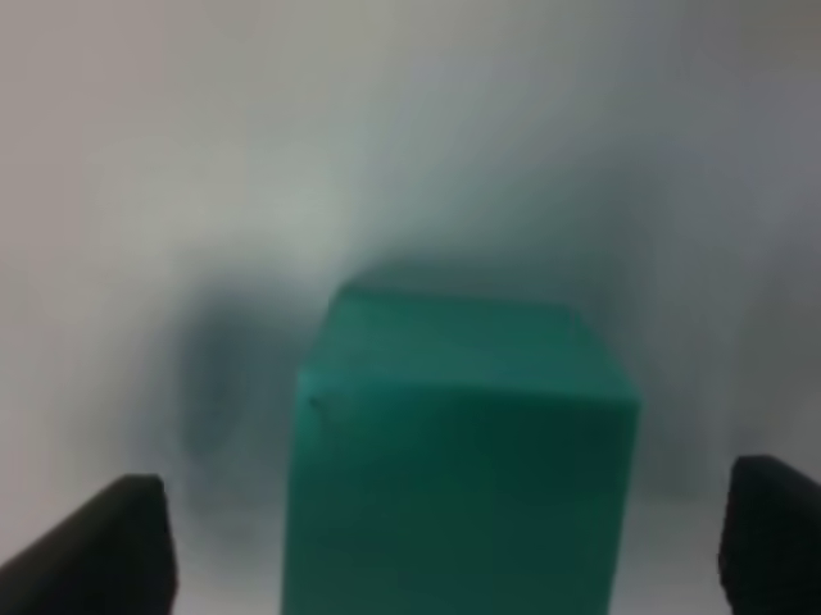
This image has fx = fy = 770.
Query: Along the gripper frame's vertical axis, how far is the cube from where the gripper points in centimetres? Roughly is fine.
Result: 2 up
